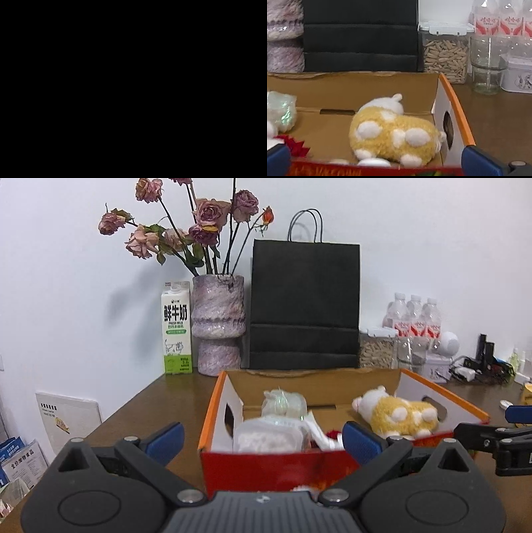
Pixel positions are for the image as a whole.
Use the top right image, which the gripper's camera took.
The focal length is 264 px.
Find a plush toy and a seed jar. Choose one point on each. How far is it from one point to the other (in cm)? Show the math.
Plush toy: at (394, 129), depth ≈ 27.5 cm
Seed jar: at (445, 52), depth ≈ 52.6 cm
Difference across the image ≈ 16.7 cm
Depth difference = 52.6 - 27.5 = 25.1 cm
Distance = √(difference across the image² + depth difference²) = √(16.7² + 25.1²) = 30.1 cm
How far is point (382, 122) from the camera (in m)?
0.277
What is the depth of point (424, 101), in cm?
40.0
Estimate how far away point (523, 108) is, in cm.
42.1
